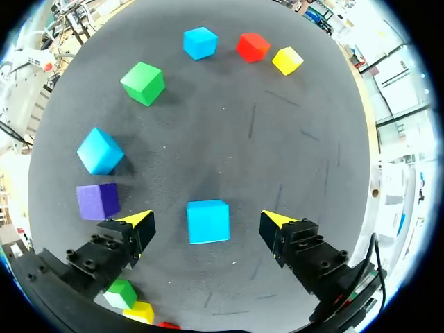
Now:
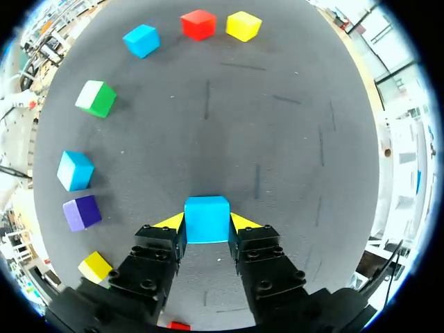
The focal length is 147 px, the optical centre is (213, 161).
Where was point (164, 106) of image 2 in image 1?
[214, 115]
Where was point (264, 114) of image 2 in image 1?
[292, 144]
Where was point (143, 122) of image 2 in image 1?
[191, 124]
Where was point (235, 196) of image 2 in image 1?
[260, 207]
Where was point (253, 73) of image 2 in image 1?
[289, 107]
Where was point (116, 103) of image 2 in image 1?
[164, 96]
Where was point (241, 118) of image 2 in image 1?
[275, 144]
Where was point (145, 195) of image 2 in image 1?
[180, 194]
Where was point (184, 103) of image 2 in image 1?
[233, 118]
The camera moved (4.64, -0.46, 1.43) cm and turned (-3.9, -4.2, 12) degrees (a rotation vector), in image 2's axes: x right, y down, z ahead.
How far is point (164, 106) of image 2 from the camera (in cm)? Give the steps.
In image 1: (214, 115)
Lens distortion: too large to triangulate
Depth ~ 12.5 cm
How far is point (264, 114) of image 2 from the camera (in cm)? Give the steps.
In image 1: (292, 144)
Lens distortion: too large to triangulate
Depth ~ 12.9 cm
